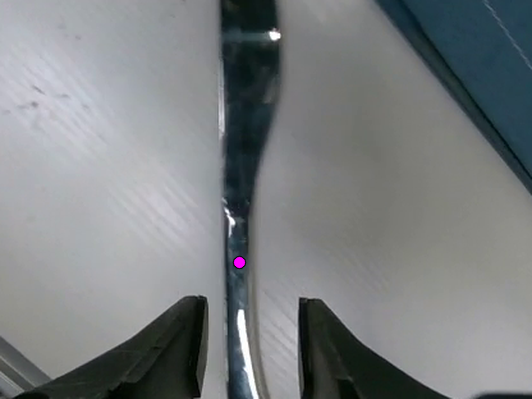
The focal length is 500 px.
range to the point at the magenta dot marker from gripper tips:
64 mm
